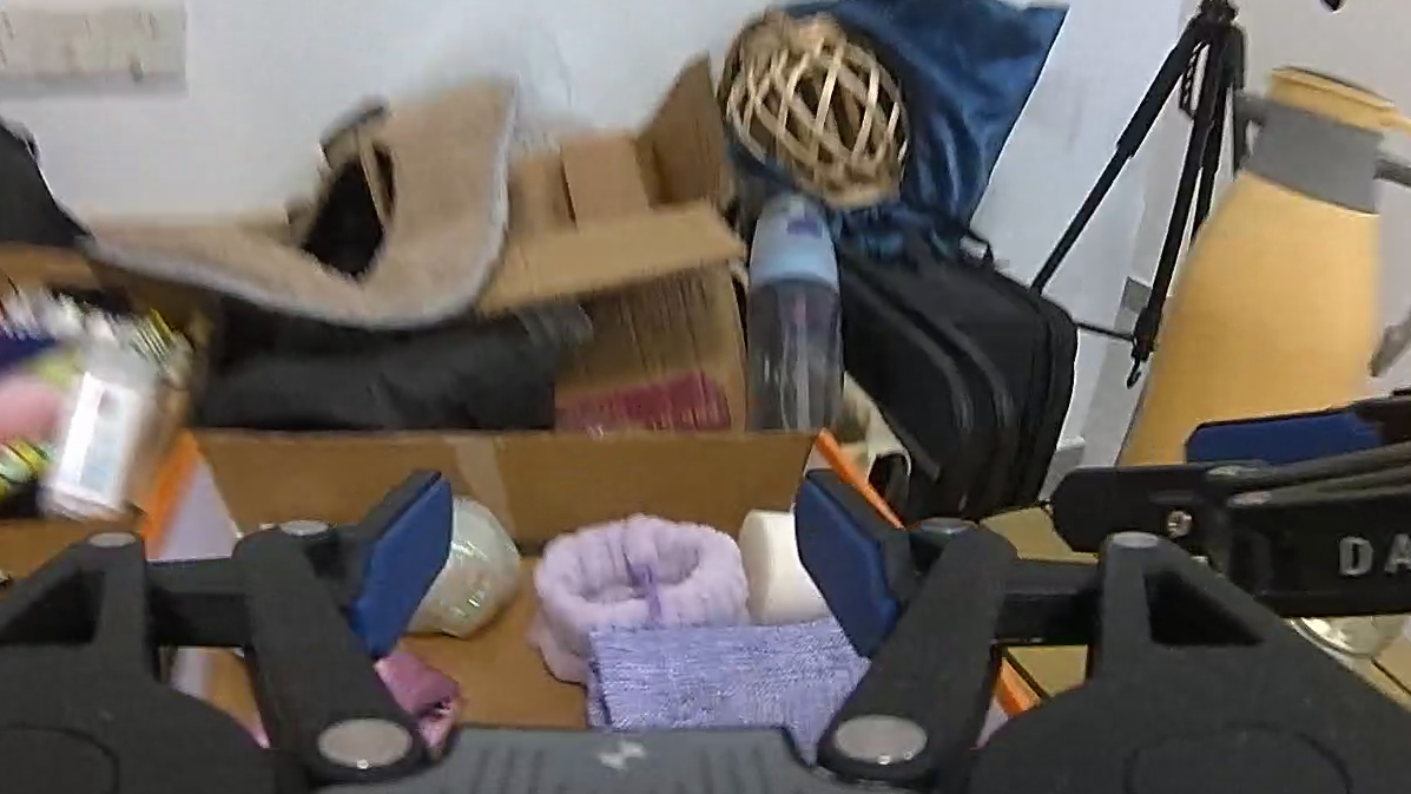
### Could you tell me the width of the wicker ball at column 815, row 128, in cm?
Maybe 22.5 cm.

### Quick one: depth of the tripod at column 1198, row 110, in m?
That's 0.876 m.

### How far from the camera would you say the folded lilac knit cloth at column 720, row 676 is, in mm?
It's 316 mm away.

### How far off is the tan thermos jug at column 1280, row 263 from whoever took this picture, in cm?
Estimated at 37.1 cm.

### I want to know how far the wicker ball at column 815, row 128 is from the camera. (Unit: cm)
The camera is 85.3 cm from the wicker ball at column 815, row 128.

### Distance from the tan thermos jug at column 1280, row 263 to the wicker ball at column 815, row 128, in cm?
About 52.6 cm, straight-line.

